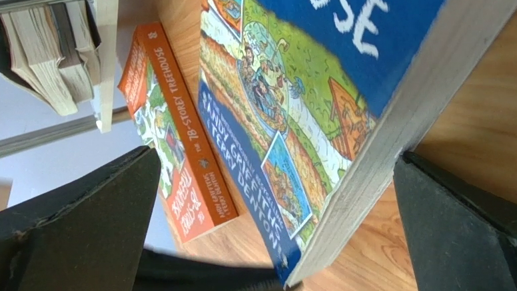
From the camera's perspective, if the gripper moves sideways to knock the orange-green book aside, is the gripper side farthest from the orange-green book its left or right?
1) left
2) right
2
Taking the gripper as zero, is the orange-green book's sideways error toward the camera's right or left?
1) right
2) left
2
